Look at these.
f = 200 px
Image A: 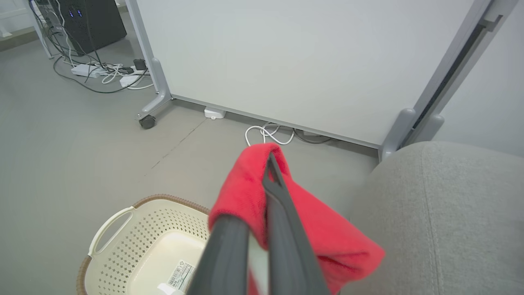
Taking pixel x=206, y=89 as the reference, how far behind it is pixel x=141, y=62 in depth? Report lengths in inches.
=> 16.4
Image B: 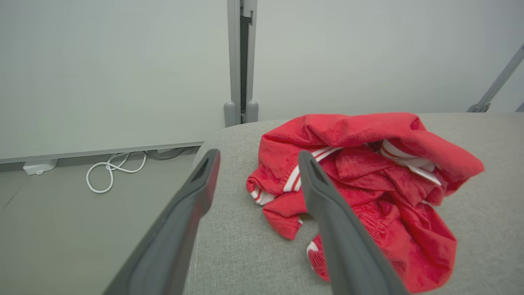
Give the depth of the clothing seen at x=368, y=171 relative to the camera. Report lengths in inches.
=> 7.2
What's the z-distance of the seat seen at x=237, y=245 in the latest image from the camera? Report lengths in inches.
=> 8.3
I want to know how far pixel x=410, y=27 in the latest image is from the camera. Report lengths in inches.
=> 23.6
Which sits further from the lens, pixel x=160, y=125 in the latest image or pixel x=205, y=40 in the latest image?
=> pixel x=160, y=125 in the latest image
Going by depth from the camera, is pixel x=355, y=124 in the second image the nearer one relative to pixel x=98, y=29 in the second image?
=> Yep.
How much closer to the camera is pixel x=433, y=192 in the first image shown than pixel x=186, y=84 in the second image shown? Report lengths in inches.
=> 13.5
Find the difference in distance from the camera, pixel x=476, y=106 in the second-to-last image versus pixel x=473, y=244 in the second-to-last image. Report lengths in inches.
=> 12.1
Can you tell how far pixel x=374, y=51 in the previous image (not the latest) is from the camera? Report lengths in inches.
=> 20.7
